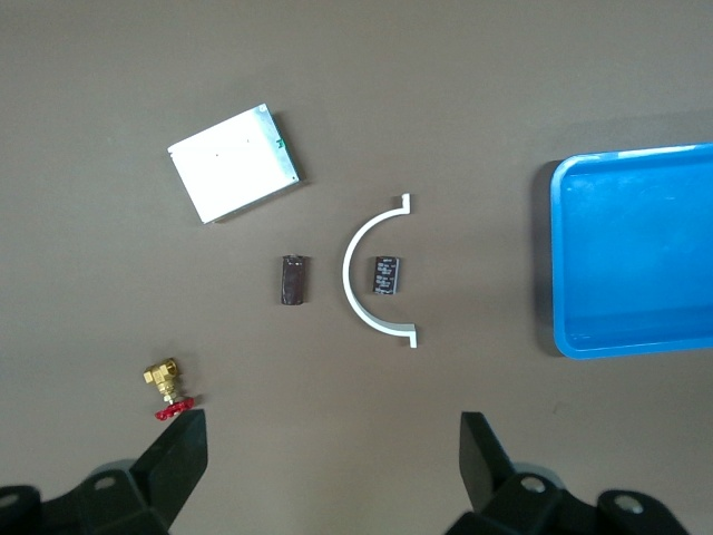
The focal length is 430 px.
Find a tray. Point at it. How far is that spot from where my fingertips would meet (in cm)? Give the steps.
Where the fingertips would meet: at (332, 435), depth ≈ 16.4 cm
Tray: at (632, 211), depth ≈ 56.6 cm
Ahead = object depth - fingertip depth = 56.6 - 16.4 = 40.2 cm
Right of the fingertips ≈ 37.0 cm
Down from the fingertips ≈ -14.3 cm
Straight-line distance = √(ahead² + right² + down²) = √(40.2² + 37.0² + (-14.3)²) = 56.5 cm
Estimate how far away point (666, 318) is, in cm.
58.7
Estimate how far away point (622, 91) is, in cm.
54.5
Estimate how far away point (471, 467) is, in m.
0.135
